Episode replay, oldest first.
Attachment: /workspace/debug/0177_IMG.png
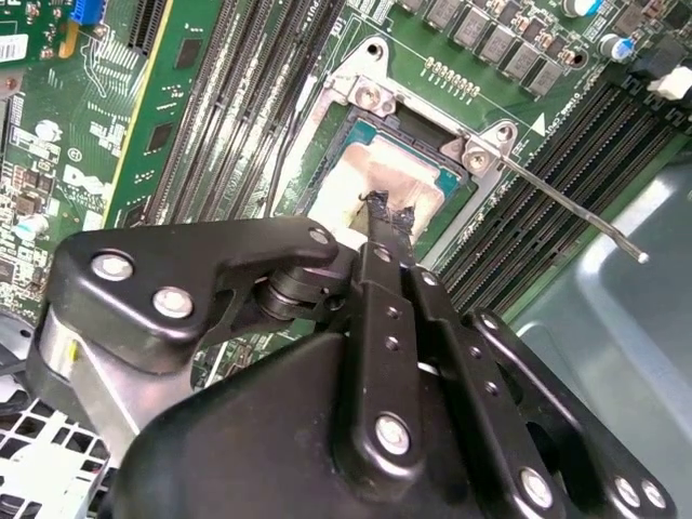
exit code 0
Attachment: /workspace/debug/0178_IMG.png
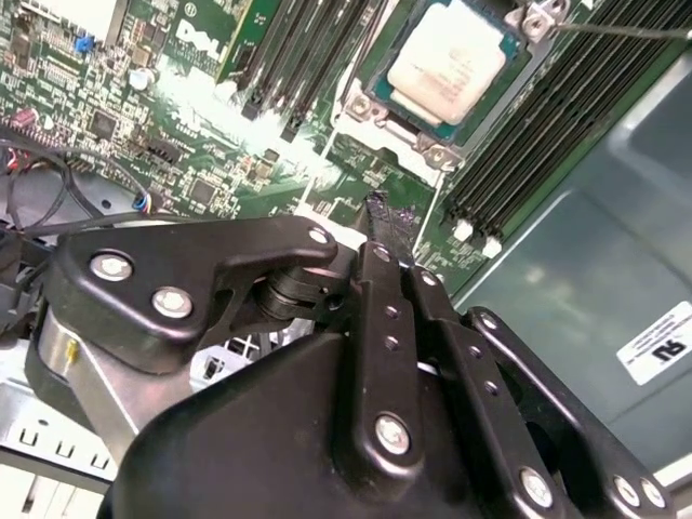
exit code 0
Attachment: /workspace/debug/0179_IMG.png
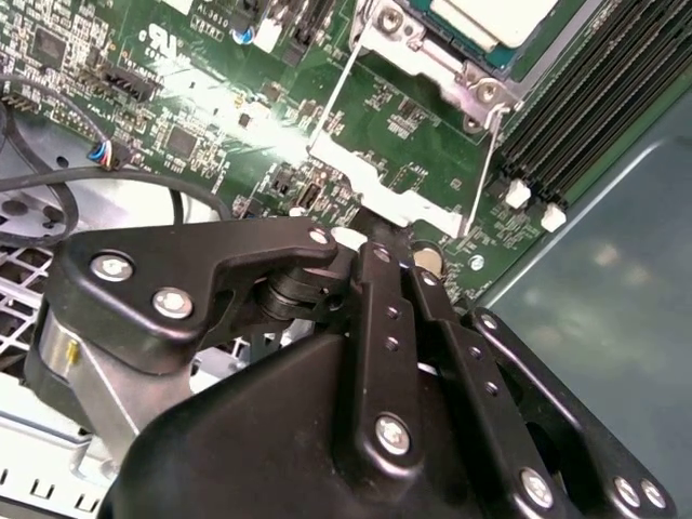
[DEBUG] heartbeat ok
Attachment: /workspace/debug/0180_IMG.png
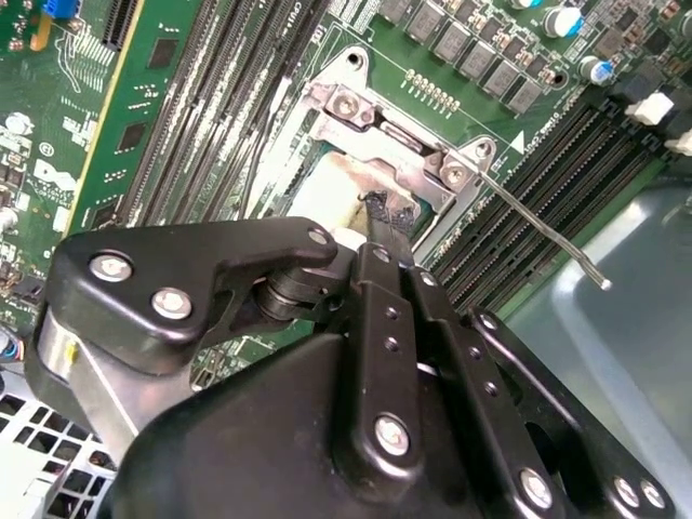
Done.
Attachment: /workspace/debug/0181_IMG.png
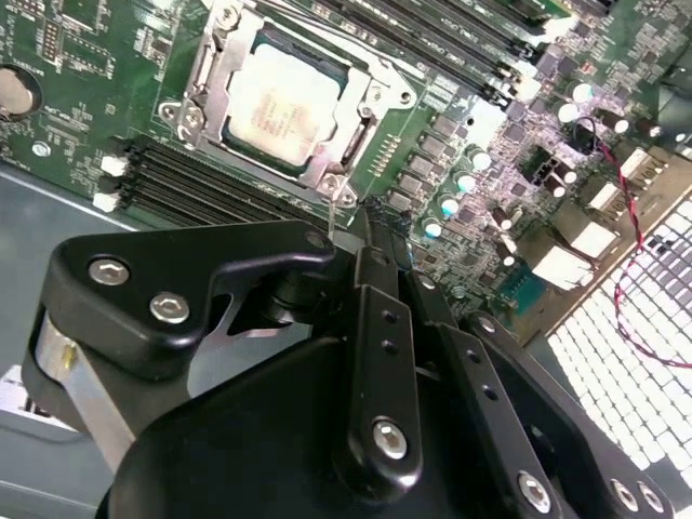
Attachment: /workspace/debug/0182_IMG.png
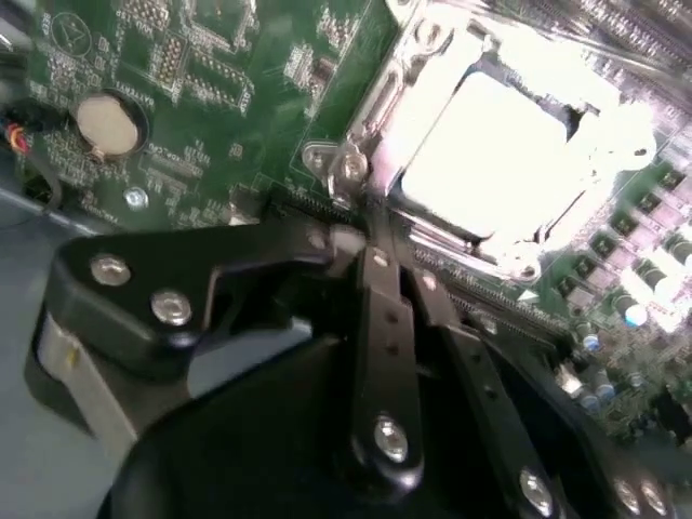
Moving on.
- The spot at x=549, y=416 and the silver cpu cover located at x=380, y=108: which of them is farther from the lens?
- The silver cpu cover located at x=380, y=108
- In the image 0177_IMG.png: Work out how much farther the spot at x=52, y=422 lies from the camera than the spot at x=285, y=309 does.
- 13.4 cm
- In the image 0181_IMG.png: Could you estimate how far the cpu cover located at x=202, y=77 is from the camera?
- 18.5 cm
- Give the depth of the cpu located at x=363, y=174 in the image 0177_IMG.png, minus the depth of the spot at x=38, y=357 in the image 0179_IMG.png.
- 8.1 cm
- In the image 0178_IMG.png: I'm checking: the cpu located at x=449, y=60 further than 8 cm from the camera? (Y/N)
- Y
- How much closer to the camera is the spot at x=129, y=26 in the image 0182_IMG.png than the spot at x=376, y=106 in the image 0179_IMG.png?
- 4.4 cm
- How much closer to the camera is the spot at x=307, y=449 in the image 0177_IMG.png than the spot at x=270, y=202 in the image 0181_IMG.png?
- 15.7 cm
